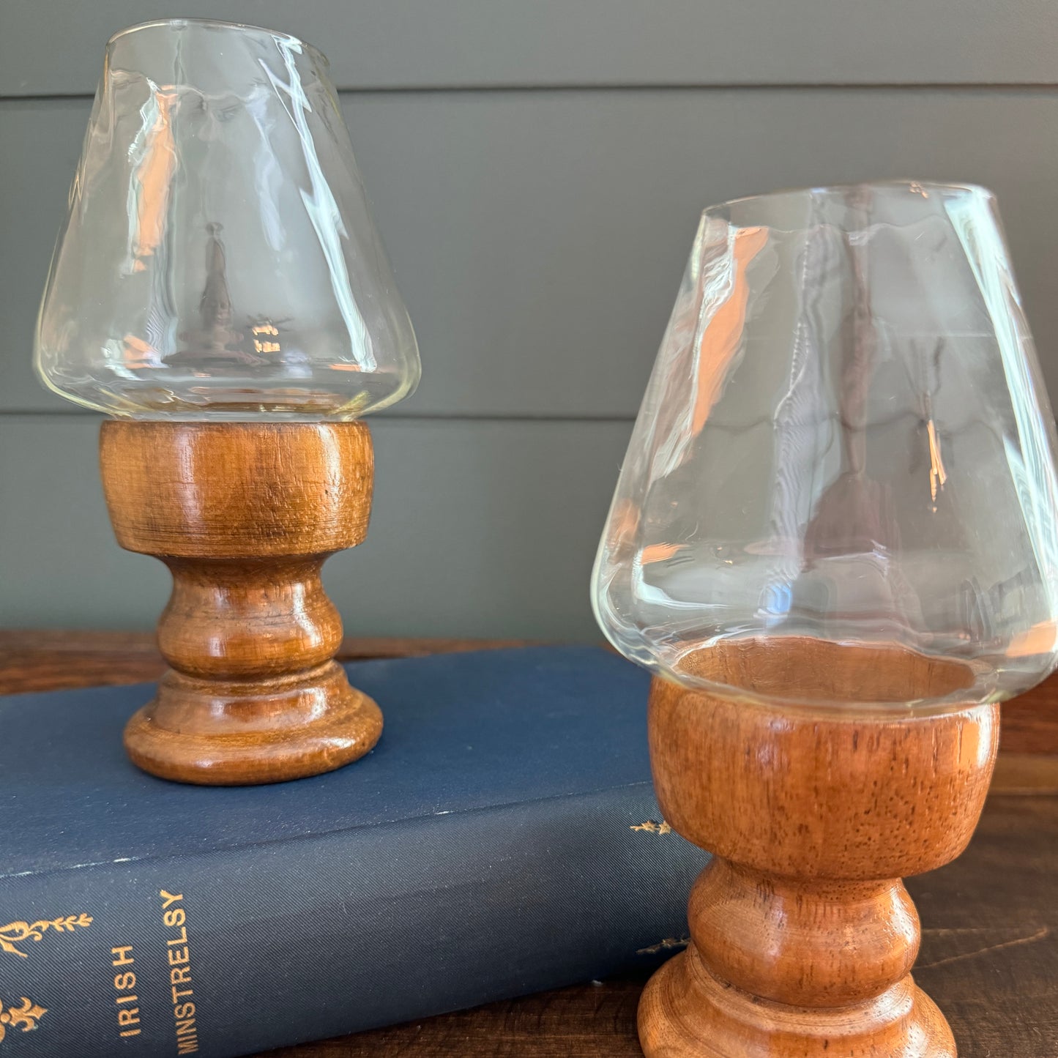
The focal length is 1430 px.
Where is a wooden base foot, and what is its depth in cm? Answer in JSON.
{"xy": [244, 594], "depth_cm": 32.9}
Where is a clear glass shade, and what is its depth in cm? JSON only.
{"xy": [220, 241], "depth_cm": 31.6}
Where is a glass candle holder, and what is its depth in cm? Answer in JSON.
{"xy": [232, 379], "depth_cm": 32.1}
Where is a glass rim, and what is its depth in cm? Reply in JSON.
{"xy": [850, 187], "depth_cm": 25.5}
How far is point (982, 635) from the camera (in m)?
0.259
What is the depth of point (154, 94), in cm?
31.4
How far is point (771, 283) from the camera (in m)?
0.261
